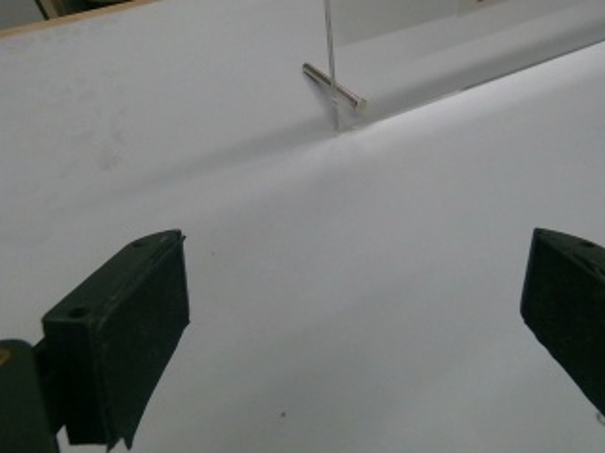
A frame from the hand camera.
Along the viewing direction, how far away is the surface at 577,408? I need it in cm. Tell me briefly. 14.3 cm from the camera.
From where the camera stands, is the surface at 414,393 or the surface at 180,142 closer? Tell me briefly. Should be the surface at 414,393.
What's the distance from my viewpoint to the surface at 490,287? I need it in cm. Tell me briefly. I'd estimate 17.4 cm.
distance camera the surface at 462,319
I need it in cm. Tell me briefly. About 16.5 cm.
Looking at this photo, what's the depth of the surface at 515,102? I need it in cm. Tell me briefly. Close to 25.2 cm.
In this picture, how far from the camera is the surface at 282,308? I need it in cm. Tell me briefly. Somewhere near 17.2 cm.
